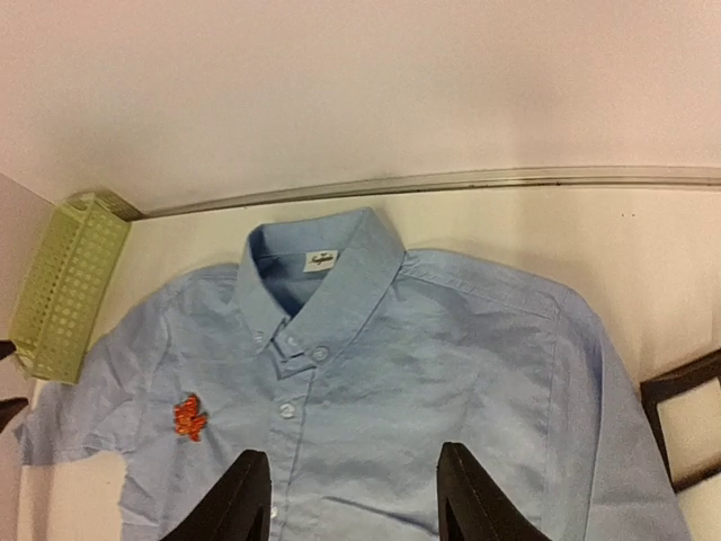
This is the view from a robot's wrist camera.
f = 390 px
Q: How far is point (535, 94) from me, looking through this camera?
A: 23.1cm
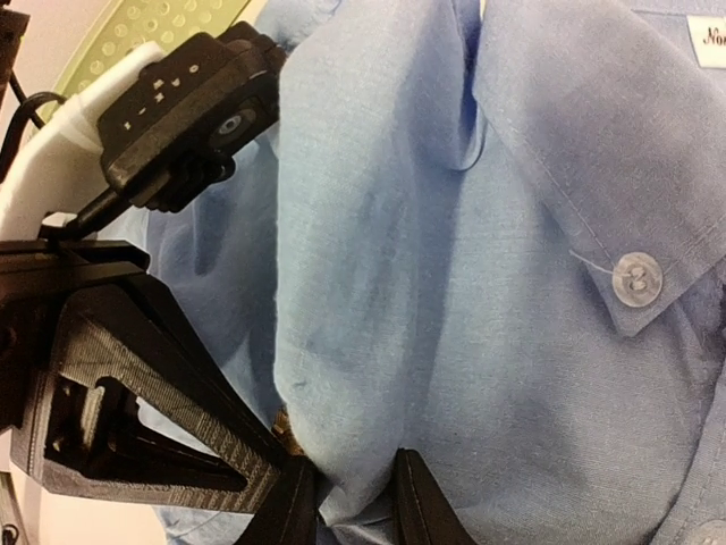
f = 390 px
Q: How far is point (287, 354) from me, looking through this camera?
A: 8.9cm
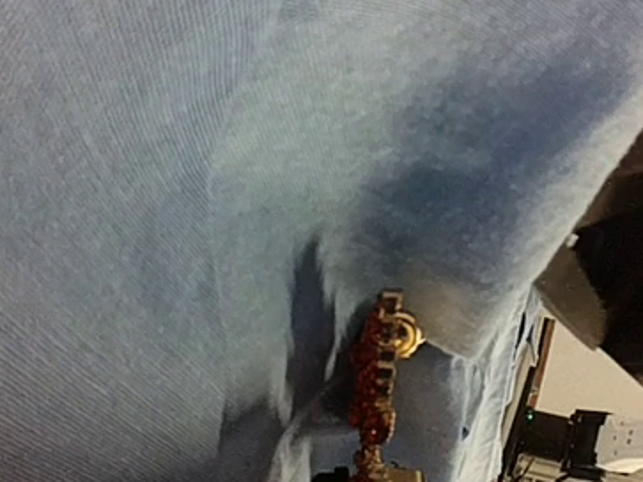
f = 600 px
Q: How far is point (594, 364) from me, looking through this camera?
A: 83.3cm
